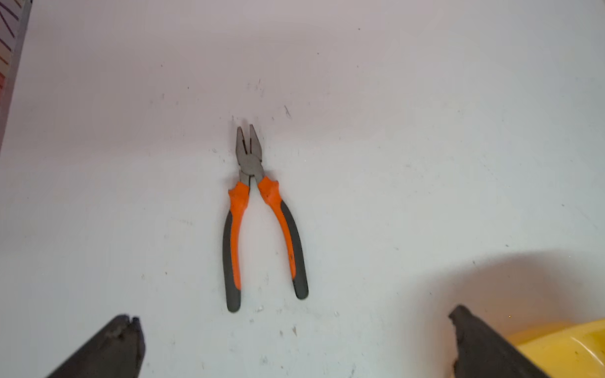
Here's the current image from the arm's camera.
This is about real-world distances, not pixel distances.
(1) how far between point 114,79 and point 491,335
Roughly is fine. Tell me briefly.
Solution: Around 40 cm.
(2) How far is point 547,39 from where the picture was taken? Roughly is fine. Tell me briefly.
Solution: Roughly 37 cm from the viewpoint.
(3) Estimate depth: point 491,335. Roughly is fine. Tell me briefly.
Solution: Close to 9 cm.
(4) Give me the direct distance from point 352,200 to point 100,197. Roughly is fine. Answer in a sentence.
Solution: The distance is about 25 cm.
